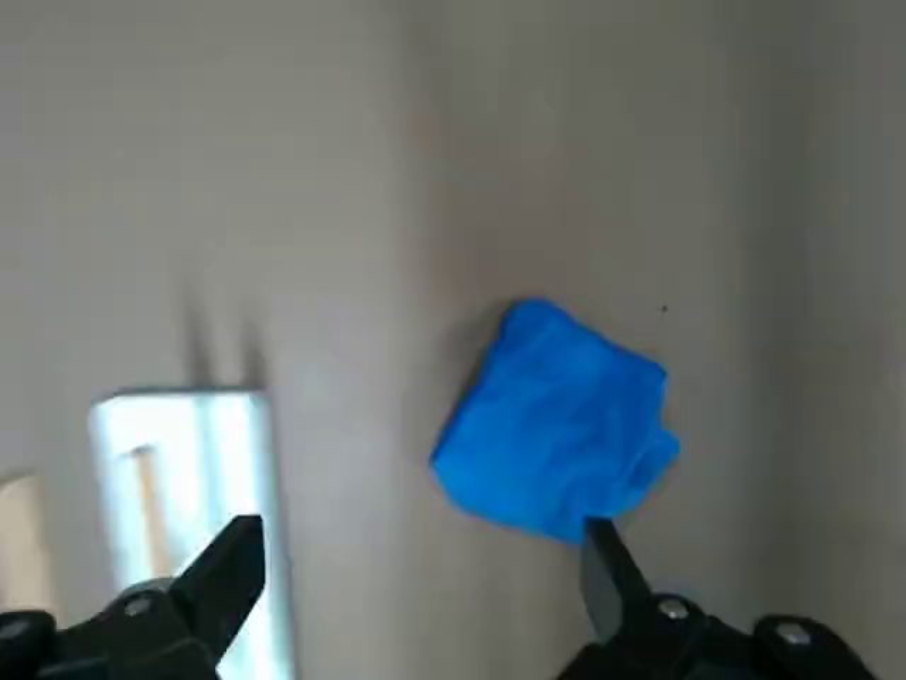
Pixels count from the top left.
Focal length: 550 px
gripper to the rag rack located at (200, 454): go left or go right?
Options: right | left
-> left
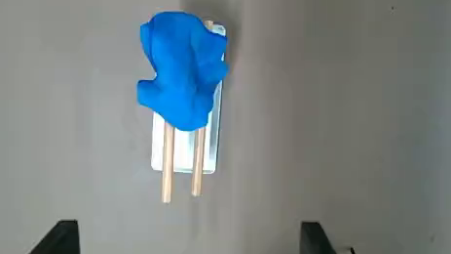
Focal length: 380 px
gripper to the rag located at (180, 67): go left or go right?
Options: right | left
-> left
